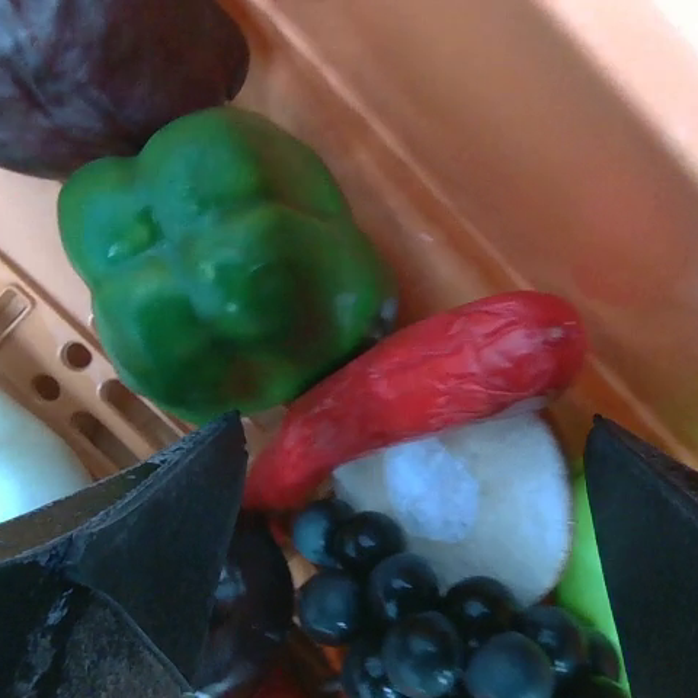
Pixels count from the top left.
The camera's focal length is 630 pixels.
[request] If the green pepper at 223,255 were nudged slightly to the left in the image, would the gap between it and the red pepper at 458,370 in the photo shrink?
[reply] no
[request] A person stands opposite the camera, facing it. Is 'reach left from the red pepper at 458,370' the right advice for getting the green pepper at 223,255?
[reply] no
